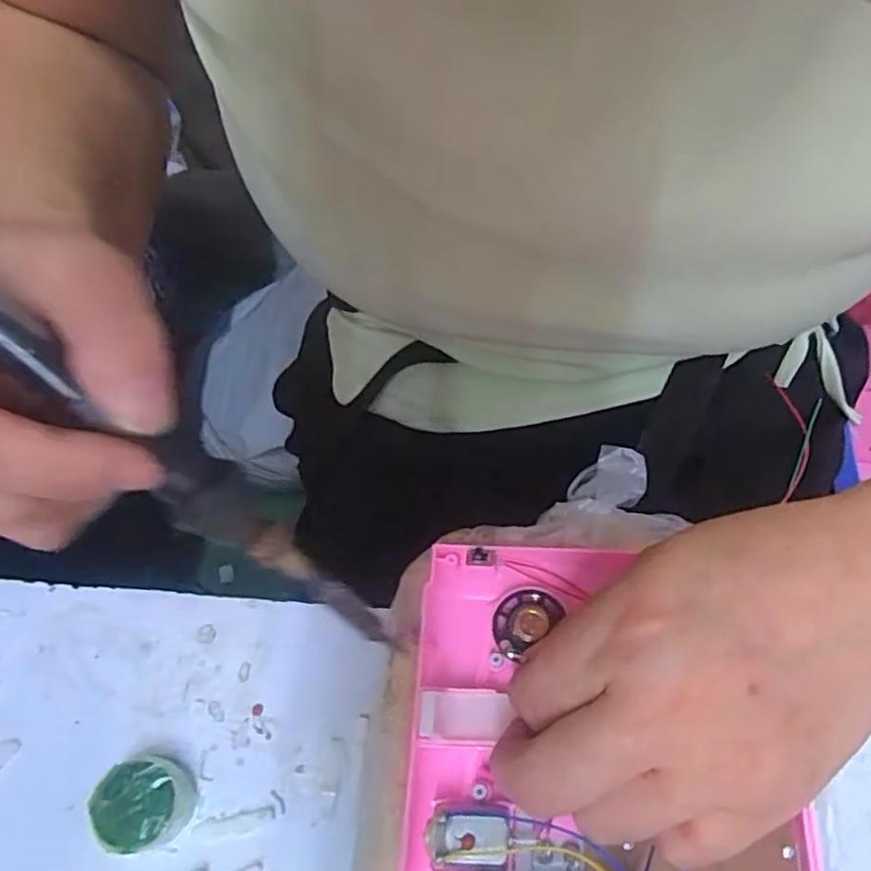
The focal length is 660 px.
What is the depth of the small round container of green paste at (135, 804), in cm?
25.1
